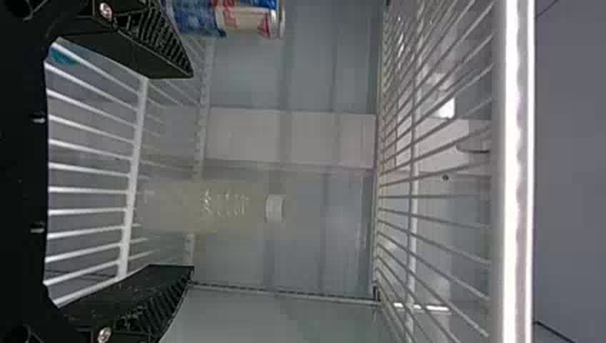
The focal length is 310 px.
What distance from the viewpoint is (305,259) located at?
19.09 inches

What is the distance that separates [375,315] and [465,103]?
340 mm

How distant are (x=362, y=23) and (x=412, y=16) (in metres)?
0.187

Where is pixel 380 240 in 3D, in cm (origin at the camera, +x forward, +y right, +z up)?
(44.5, 10.5, -10.2)

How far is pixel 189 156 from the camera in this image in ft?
1.607

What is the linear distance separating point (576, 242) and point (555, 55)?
0.748 feet

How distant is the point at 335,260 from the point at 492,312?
0.362 metres

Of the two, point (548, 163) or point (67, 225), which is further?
point (67, 225)

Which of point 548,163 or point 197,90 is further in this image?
point 197,90

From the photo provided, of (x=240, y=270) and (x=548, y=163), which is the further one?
(x=240, y=270)

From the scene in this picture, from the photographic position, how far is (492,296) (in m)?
0.133

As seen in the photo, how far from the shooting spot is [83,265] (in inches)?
18.39

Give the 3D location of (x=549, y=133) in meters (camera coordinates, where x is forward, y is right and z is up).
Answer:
(0.381, 0.299, 0.045)

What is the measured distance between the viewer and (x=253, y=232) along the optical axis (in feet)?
1.608

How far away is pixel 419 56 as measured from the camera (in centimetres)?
29.7

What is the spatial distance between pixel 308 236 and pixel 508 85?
1.273 ft

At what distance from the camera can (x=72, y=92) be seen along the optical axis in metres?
0.519

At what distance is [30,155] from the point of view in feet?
0.270

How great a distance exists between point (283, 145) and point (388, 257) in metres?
0.225

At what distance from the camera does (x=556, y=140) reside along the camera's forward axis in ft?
1.213

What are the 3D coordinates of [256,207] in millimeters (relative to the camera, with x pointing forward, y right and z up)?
(326, -54, -40)
